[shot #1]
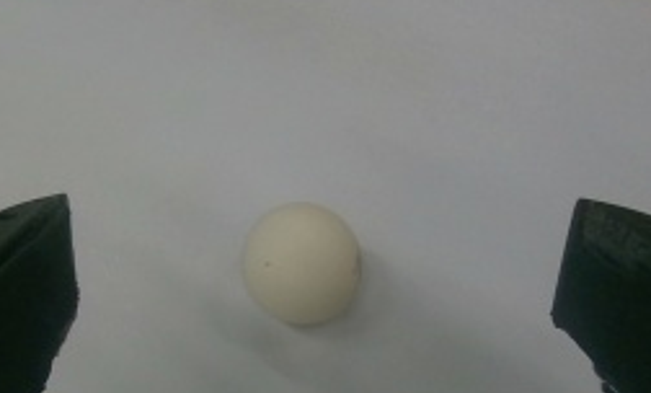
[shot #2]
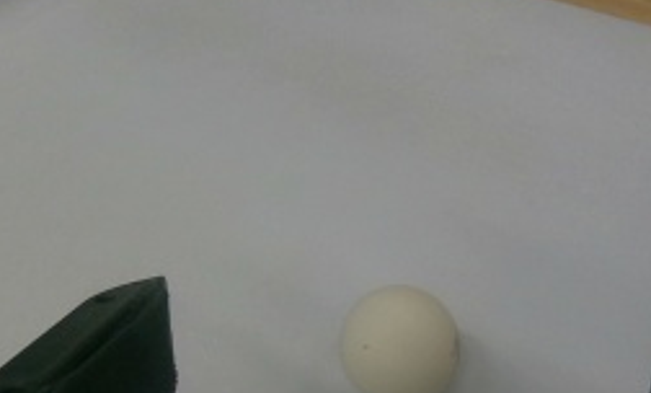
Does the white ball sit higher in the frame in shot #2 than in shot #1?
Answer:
No
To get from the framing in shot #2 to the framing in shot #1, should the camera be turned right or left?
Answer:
Right
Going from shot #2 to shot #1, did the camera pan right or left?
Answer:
Right
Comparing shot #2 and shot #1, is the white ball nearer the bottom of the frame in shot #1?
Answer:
No
